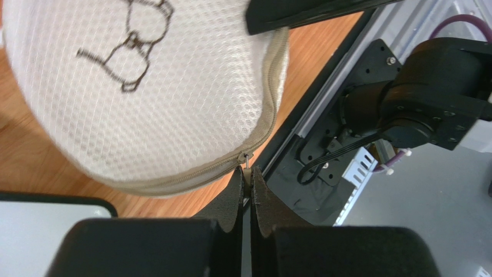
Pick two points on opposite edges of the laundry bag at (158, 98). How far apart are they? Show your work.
Actual size: about 14.8 cm
Edges: (25, 98), (280, 98)
Size in pixels = 280 - 25 = 255 px
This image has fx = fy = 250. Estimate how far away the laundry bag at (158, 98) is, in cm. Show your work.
Distance = focal length * actual size / size in pixels = 250 * 14.8 / 255 = 14.5 cm
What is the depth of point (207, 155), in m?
0.145
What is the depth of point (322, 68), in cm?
31.4
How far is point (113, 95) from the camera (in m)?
0.142
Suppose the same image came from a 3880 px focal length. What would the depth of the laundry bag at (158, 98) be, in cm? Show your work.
Distance = focal length * actual size / size in pixels = 3880 * 14.8 / 255 = 225.2 cm
